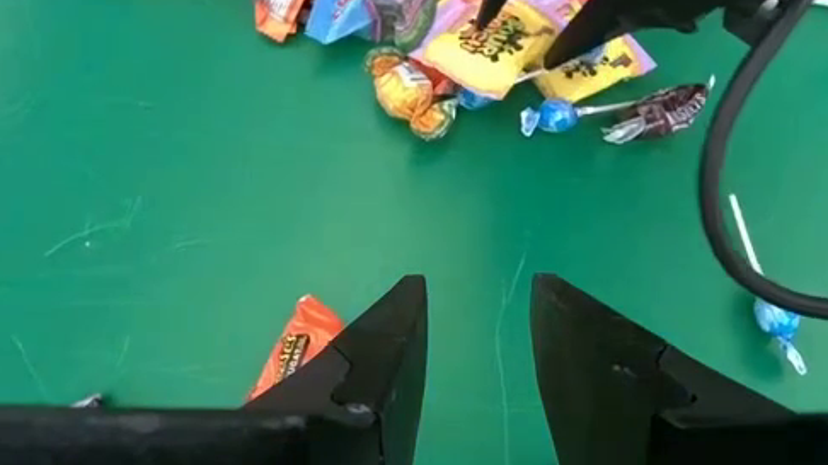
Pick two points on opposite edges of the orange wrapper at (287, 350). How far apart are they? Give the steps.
True size ≈ 4.8 cm
Edges: (254, 387), (327, 307)
Apparent size = sqrt((327 - 254)^2 + (387 - 307)^2) = 108 px
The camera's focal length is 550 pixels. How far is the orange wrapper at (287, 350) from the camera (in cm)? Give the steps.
Depth = focal length * true size / apparent size = 550 * 4.8 / 108 = 24.4 cm
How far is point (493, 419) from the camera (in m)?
0.250
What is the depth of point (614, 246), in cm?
29.4
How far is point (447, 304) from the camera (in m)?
0.273
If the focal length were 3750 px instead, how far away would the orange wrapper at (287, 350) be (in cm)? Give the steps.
Depth = focal length * true size / apparent size = 3750 * 4.8 / 108 = 166.7 cm
